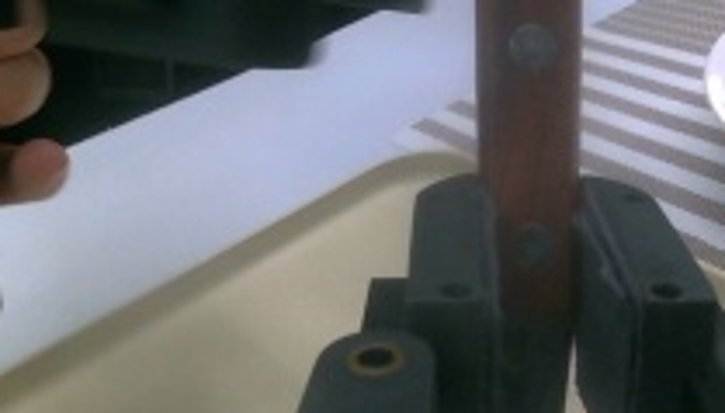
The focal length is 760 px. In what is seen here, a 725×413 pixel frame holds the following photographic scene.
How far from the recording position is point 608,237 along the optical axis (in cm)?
7.9

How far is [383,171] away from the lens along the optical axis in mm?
332

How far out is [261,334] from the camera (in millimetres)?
276

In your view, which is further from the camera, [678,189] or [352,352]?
[678,189]

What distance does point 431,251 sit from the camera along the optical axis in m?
0.079

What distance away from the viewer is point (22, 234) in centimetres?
39.8

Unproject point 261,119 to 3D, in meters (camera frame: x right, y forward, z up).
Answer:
(-0.055, 0.439, 0.050)

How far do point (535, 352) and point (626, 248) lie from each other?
1.8cm

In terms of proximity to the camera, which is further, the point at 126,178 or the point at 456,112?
the point at 126,178

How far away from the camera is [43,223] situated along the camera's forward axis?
0.402 metres

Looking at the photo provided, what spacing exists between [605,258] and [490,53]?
2.6 cm

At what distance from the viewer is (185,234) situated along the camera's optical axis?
0.356 meters

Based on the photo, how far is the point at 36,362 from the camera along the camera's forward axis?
11.11 inches

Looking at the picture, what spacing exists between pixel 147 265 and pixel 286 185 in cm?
7.1

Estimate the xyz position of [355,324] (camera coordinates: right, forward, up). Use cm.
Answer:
(-0.2, 26.6, -4.1)

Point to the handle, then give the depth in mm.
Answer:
(525, 39), 82 mm

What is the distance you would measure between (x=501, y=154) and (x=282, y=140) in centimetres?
33.5

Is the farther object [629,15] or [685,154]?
[629,15]
